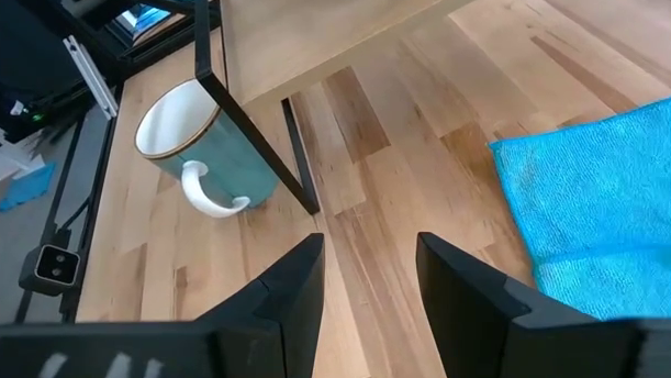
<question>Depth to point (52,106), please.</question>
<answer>29.1 inches</answer>
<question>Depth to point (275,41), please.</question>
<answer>10.6 inches</answer>
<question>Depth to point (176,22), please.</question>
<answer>28.0 inches</answer>
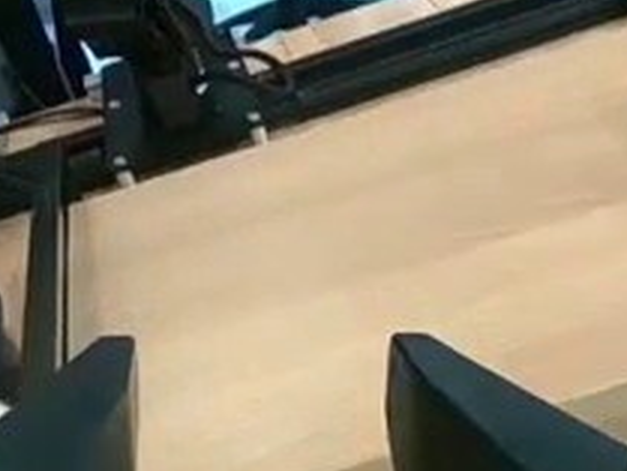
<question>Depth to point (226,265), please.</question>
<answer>14.2 inches</answer>
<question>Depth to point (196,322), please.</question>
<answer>13.2 inches</answer>
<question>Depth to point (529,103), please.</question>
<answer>16.1 inches</answer>
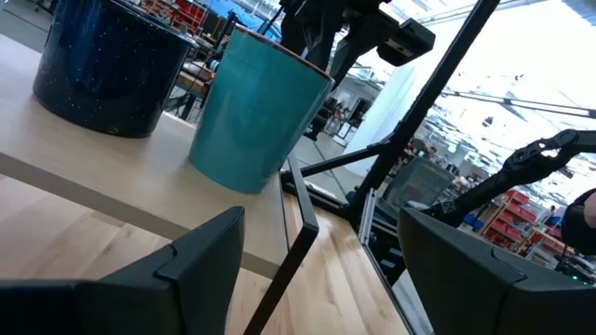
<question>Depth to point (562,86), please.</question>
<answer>141.2 inches</answer>
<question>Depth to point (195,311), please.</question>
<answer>2.6 inches</answer>
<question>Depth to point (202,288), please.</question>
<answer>2.8 inches</answer>
